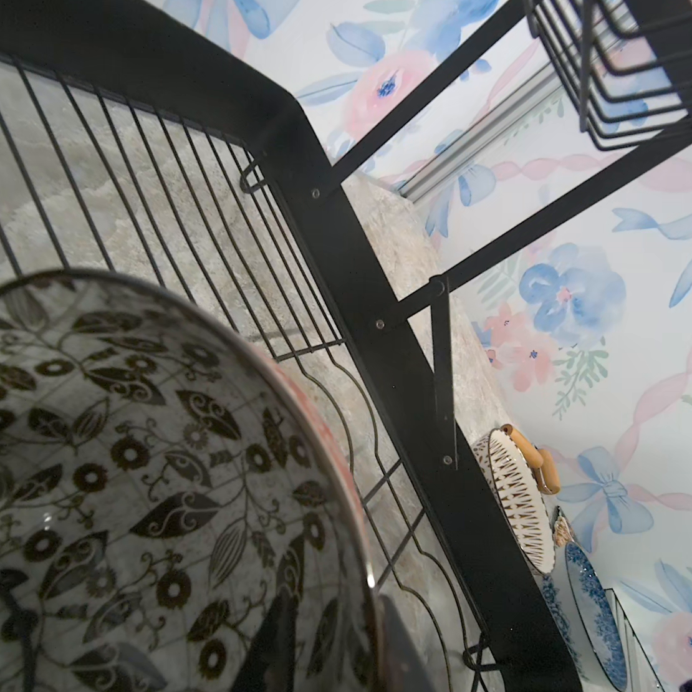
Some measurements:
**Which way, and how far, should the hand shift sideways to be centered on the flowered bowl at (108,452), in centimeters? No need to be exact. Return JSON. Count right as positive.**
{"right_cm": -6}

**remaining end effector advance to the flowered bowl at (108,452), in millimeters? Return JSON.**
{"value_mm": 34}

